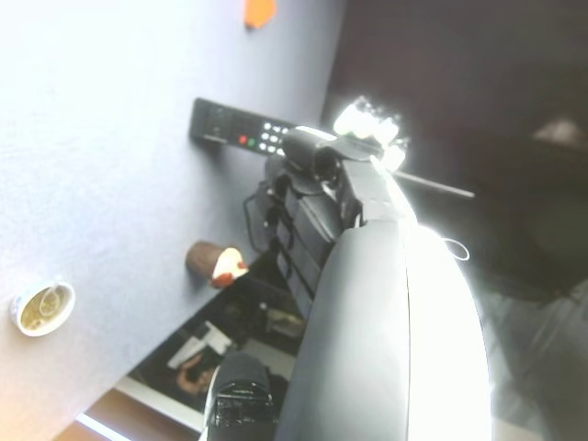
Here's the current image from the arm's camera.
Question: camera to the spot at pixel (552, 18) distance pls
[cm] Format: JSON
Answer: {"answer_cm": 54.3}

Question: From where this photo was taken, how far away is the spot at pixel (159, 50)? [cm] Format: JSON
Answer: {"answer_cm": 23.8}

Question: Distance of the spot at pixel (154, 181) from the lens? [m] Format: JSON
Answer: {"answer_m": 0.290}

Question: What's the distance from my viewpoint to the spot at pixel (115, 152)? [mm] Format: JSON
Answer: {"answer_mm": 238}

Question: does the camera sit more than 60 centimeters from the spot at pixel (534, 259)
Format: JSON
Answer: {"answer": true}

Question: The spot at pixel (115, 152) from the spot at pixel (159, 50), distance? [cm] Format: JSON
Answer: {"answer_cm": 8.8}

